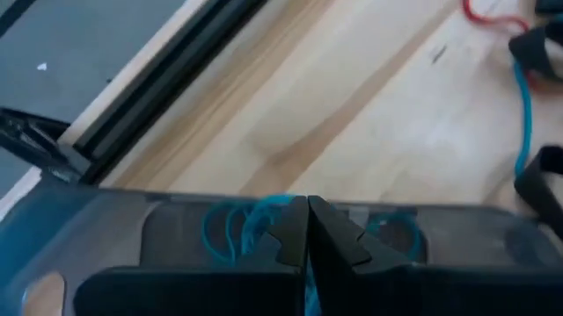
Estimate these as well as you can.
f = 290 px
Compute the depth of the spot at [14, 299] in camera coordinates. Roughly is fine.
about 19 cm

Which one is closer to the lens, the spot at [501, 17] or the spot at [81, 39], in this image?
the spot at [501, 17]

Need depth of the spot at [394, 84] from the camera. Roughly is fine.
about 18 cm

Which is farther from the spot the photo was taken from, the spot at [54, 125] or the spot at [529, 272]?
the spot at [54, 125]

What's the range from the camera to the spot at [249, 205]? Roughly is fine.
about 18 cm

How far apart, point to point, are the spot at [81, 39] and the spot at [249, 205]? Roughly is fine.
about 139 cm

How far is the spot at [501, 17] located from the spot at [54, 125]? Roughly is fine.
about 30 cm

